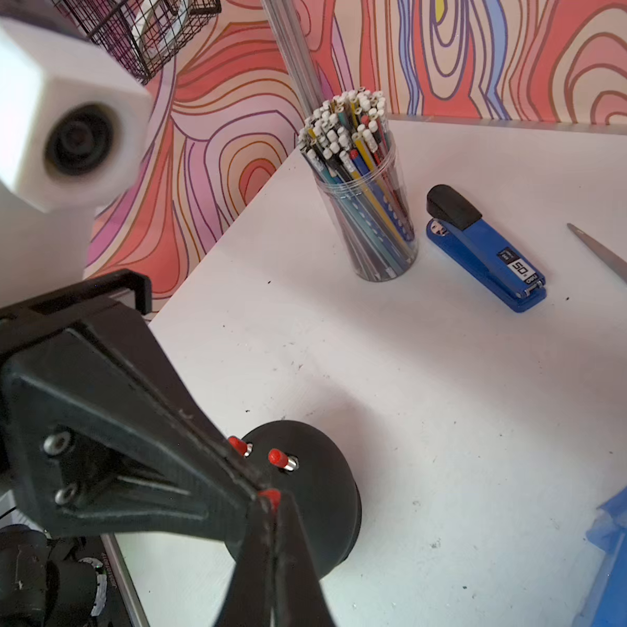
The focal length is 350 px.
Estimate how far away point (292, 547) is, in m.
0.073
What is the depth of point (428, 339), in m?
0.384
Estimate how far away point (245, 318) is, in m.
0.525
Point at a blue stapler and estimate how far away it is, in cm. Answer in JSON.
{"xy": [460, 231], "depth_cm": 37.7}
